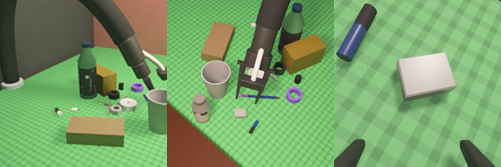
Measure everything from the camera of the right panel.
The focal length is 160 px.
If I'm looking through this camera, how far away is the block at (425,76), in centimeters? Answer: about 9.9cm
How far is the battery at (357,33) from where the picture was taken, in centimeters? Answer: about 10.7cm
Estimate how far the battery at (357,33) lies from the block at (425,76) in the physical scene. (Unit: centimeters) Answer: about 5.5cm
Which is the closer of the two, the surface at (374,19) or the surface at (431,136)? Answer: the surface at (431,136)
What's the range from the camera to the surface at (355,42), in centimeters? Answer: about 10.6cm
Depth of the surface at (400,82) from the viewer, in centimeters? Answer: about 10.5cm
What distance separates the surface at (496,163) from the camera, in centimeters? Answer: about 10.5cm
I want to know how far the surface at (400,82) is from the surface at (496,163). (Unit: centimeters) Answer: about 8.3cm
